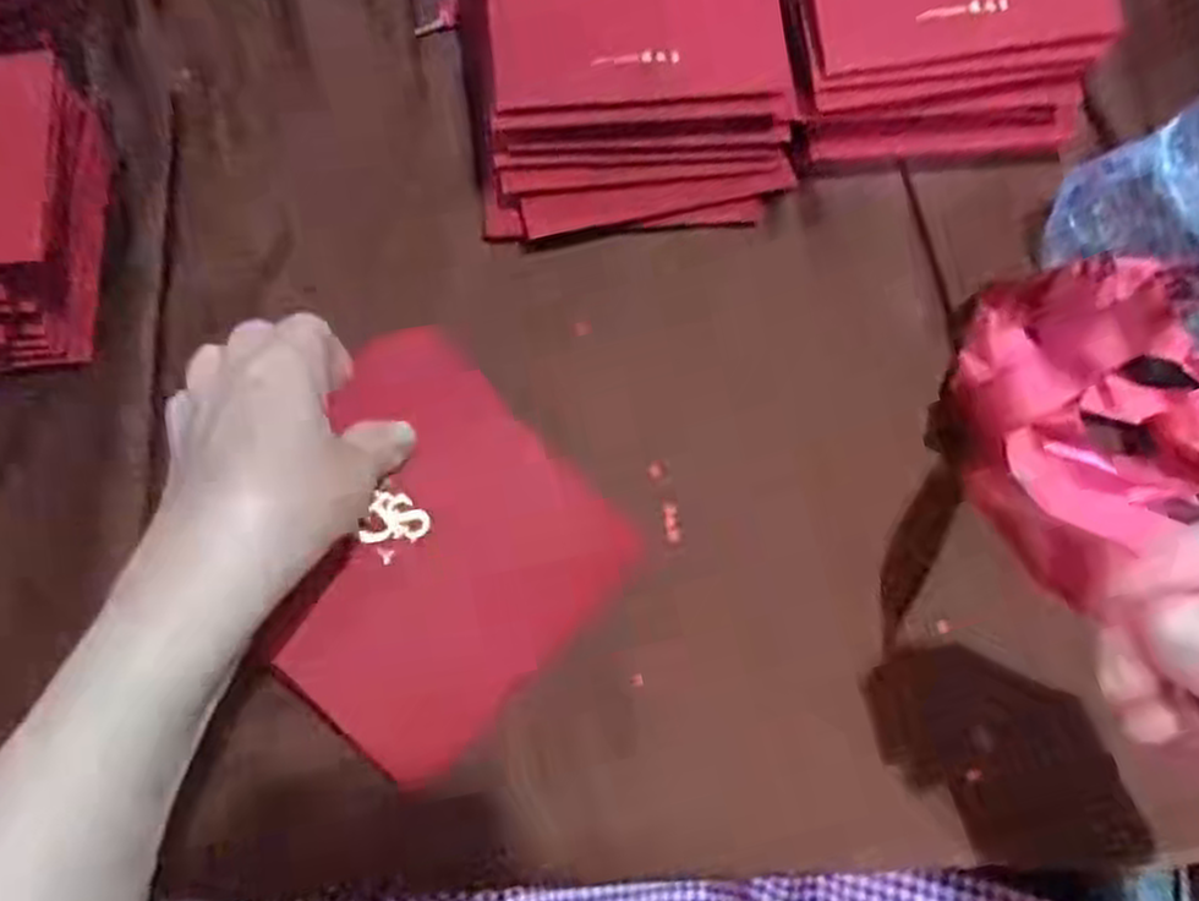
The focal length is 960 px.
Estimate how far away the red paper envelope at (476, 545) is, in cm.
39.7
